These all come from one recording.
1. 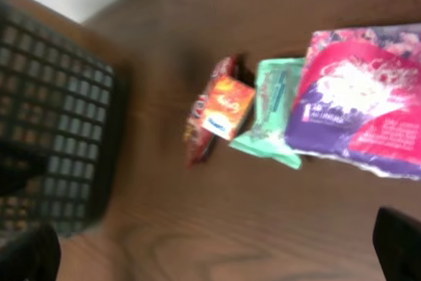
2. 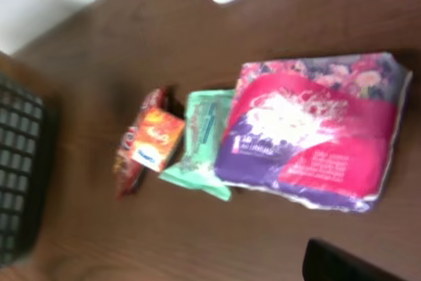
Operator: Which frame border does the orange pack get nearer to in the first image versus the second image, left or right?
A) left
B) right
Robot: B) right
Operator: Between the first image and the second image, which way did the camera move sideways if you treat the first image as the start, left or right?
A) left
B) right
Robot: B) right
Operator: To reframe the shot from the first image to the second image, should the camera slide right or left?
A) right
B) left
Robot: A) right
